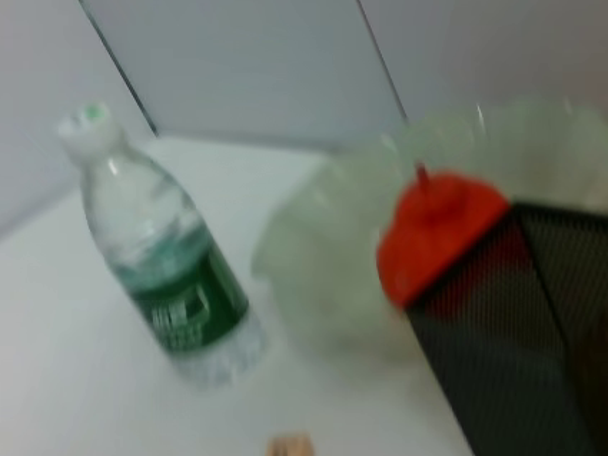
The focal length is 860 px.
What distance separates pixel 308,195 from the camera? -> 56.1 centimeters.
For the log: distance between pixel 394,346 and pixel 57,255? -> 41.7 centimeters.
Find the depth of pixel 150,455. -> 49.4 centimeters.
